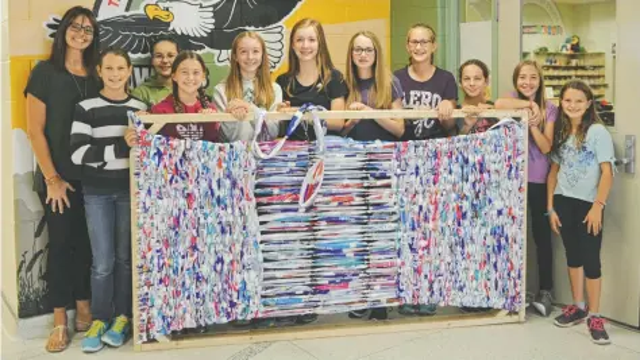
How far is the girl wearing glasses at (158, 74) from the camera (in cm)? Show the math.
Edge pixels: (174, 41), (146, 103)
True size ≈ 36.7 cm
Apparent size = sqrt((174 - 146)^2 + (103 - 41)^2) = 68 px
Focal length ≈ 670 px
Depth = focal length * true size / apparent size = 670 * 36.7 / 68 = 361.6 cm
